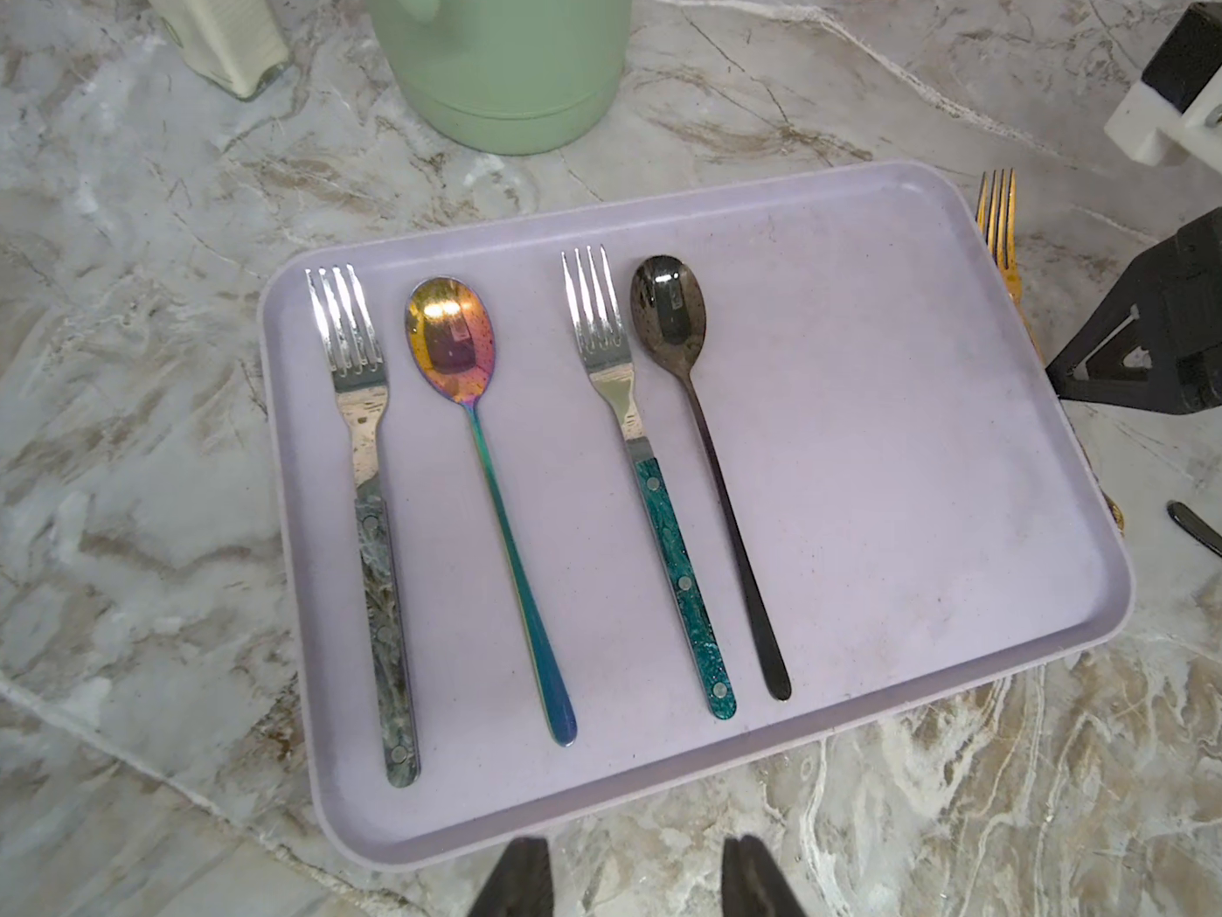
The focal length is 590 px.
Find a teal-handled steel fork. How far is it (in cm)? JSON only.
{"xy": [593, 303], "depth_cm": 30.5}
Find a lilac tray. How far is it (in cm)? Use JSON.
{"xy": [943, 569], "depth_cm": 28.7}
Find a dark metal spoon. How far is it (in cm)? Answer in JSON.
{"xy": [669, 310], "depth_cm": 29.0}
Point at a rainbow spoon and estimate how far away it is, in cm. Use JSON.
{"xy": [447, 322], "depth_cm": 27.0}
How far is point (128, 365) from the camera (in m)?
0.272
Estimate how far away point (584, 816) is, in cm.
24.4
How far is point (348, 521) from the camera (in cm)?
26.1
